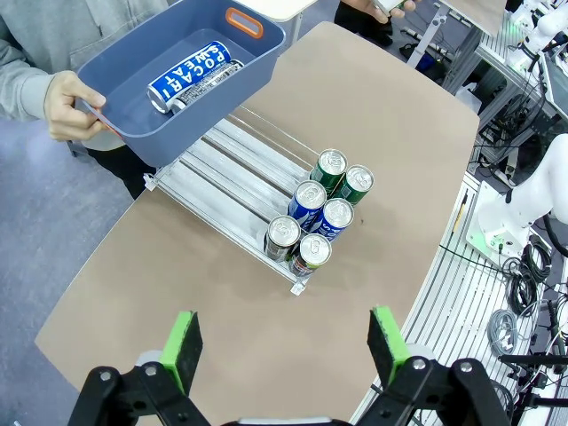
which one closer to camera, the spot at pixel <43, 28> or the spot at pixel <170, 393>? spot at pixel <170, 393>
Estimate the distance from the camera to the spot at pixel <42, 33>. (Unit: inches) 13.4
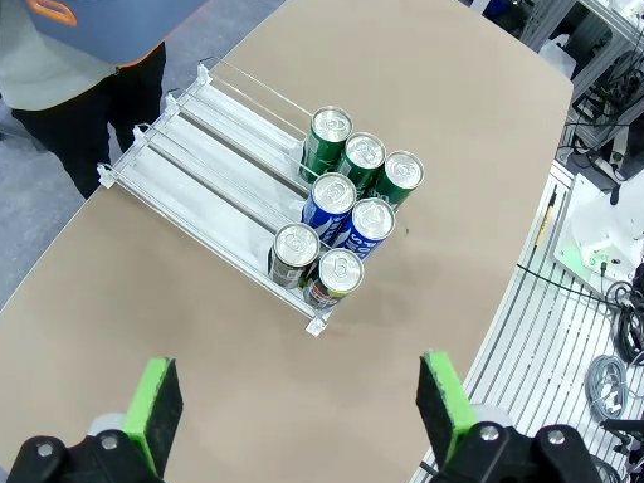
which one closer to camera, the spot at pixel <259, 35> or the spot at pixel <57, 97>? spot at pixel <57, 97>
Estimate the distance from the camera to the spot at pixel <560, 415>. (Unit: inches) 30.2
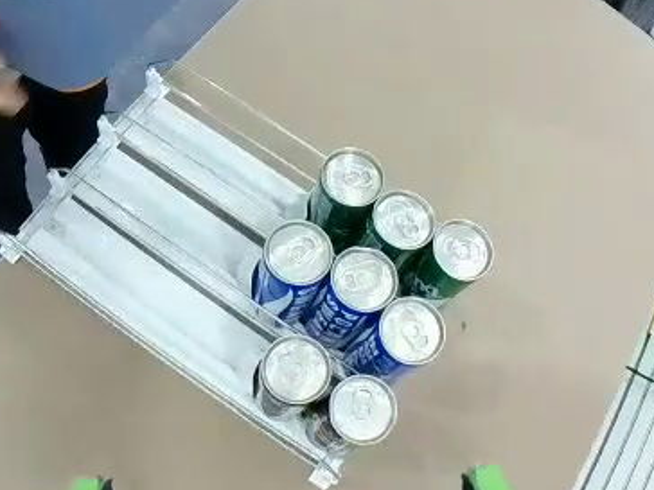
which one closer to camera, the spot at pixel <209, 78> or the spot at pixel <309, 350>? spot at pixel <309, 350>
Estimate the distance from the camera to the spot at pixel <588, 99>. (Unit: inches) 30.7
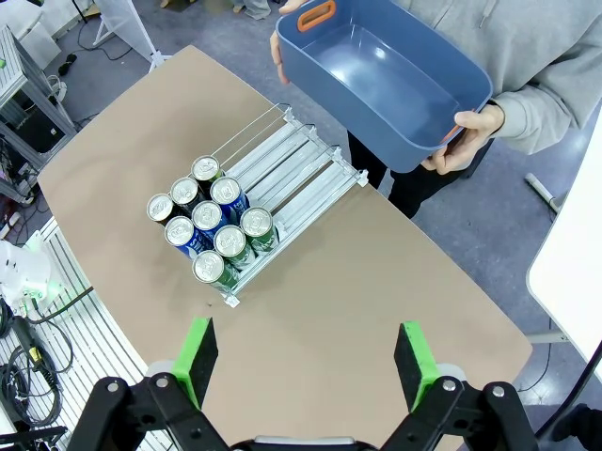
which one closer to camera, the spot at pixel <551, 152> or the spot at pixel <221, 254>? spot at pixel <221, 254>
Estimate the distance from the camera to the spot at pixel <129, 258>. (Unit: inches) 26.4
